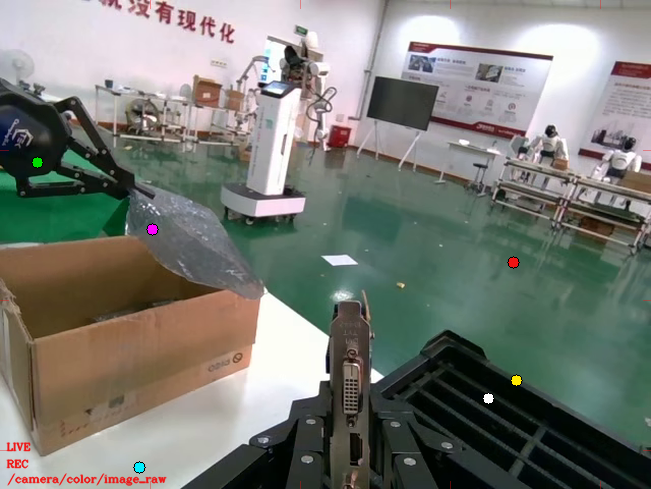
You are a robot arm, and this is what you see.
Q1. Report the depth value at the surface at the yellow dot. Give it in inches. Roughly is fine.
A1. around 21in

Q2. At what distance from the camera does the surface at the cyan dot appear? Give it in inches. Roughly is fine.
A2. around 19in

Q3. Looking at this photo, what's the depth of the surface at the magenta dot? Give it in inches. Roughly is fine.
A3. around 16in

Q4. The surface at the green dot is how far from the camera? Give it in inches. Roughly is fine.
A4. around 15in

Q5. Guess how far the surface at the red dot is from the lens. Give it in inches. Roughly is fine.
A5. around 154in

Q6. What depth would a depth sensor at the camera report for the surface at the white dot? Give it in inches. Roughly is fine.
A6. around 21in

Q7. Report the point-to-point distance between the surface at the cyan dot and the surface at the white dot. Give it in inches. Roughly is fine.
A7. around 18in

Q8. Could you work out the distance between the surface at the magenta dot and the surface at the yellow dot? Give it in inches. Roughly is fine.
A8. around 20in

